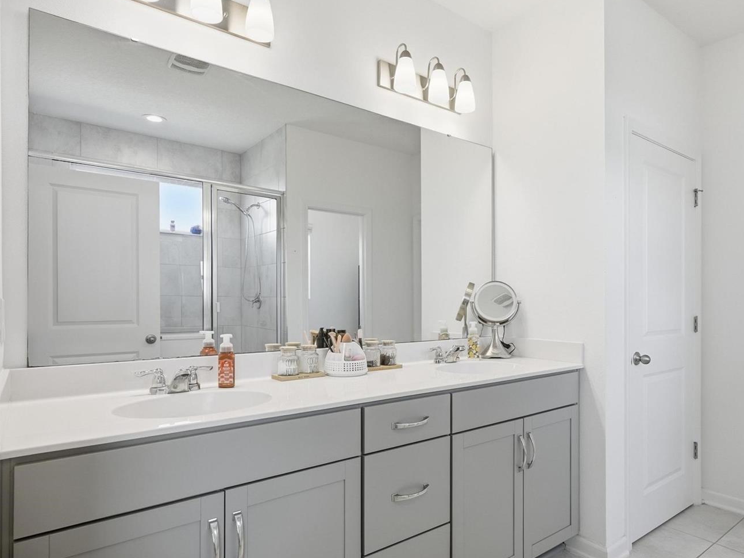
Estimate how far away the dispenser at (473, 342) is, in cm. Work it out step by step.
Edges: (474, 321), (472, 358)
Real span ≈ 19.7 cm
Span in pixels = √((474 − 472)² + (358 − 321)²) = 37 px
Focal length ≈ 460 px
Distance = focal length × real span / span in pixels = 460 × 19.7 / 37 = 244.9 cm
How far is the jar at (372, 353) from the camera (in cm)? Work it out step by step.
Edges: (370, 338), (374, 367)
Real span ≈ 13.1 cm
Span in pixels = √((374 − 370)² + (367 − 338)²) = 29 px
Distance = focal length × real span / span in pixels = 460 × 13.1 / 29 = 207.8 cm
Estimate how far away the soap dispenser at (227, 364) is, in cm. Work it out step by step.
Edges: (226, 333), (226, 388)
Real span ≈ 19.2 cm
Span in pixels = 388 − 333 = 55 px
Distance = focal length × real span / span in pixels = 460 × 19.2 / 55 = 160.6 cm
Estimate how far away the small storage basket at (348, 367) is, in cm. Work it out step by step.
Edges: (323, 364), (367, 365)
Real span ≈ 18.2 cm
Span in pixels = √((367 − 323)² + (365 − 364)²) = 44 px
Distance = focal length × real span / span in pixels = 460 × 18.2 / 44 = 190.3 cm
